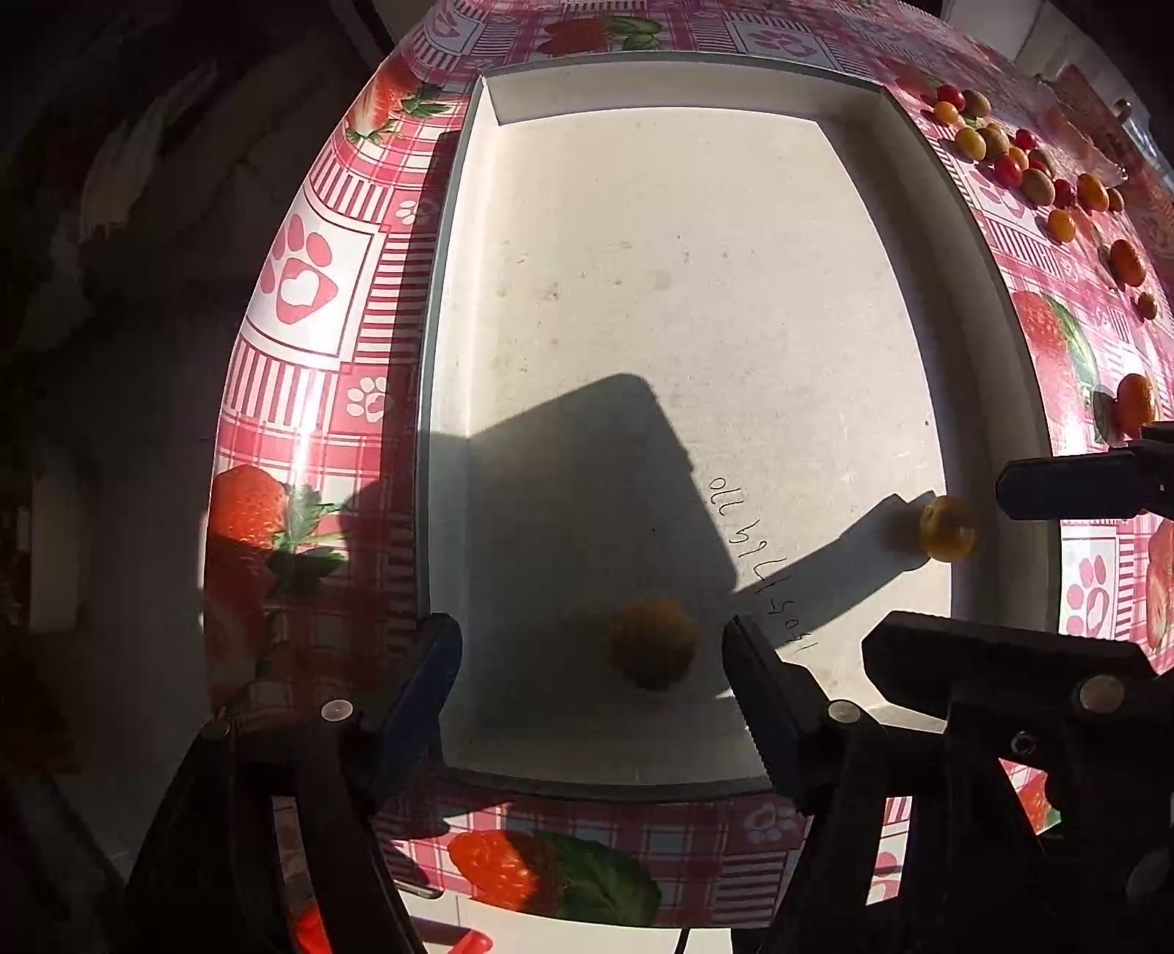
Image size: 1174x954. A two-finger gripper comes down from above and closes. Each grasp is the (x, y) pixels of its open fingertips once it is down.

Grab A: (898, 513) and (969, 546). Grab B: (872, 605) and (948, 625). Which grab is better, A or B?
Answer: A

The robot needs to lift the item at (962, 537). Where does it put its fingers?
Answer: [[895, 598], [953, 456]]

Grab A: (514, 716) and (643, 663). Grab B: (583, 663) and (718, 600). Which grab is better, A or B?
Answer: B

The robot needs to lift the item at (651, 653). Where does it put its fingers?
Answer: [[576, 646], [725, 629]]

